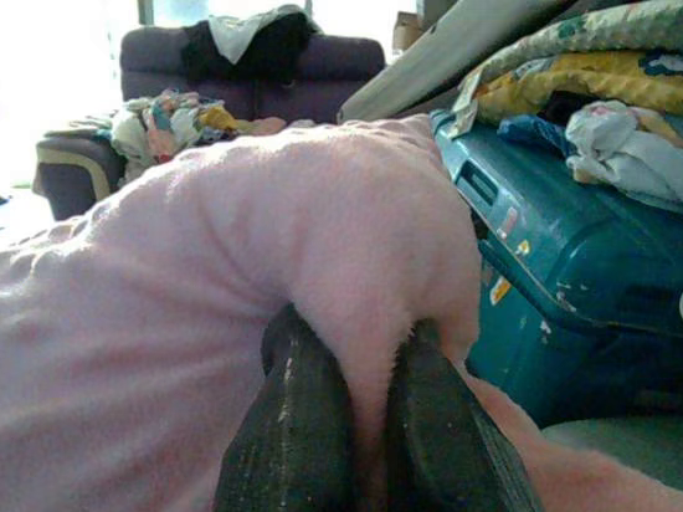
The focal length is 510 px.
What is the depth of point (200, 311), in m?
0.11
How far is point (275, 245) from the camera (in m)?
0.09
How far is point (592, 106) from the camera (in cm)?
68.9
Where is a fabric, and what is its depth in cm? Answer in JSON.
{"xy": [660, 173], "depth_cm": 59.3}
